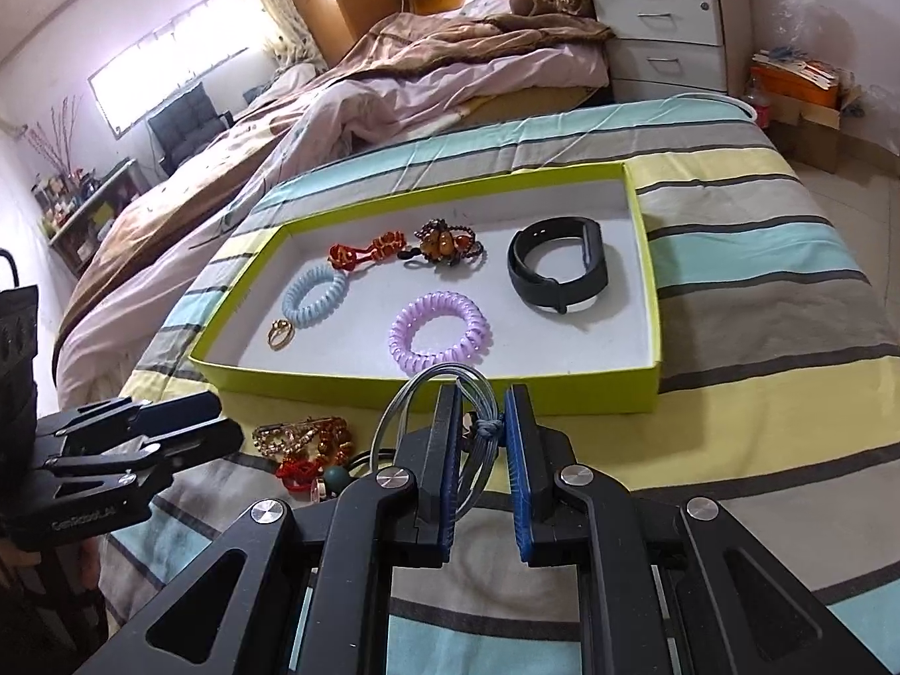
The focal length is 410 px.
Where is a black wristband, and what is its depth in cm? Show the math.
Pixel: (535, 289)
Endpoints: (509, 273), (604, 258)
Span in the image = √((604 − 509)² + (273 − 258)²) = 96 px
Physical span ≈ 5.0 cm
Depth = focal length × physical span / span in the image = 410 × 5.0 / 96 = 21.4 cm
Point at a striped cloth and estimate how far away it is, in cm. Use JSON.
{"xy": [786, 412], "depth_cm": 12.9}
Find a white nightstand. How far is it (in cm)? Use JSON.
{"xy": [682, 38], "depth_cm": 84.4}
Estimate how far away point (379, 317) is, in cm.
24.3
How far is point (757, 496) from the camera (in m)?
0.113
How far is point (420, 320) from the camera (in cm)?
22.7
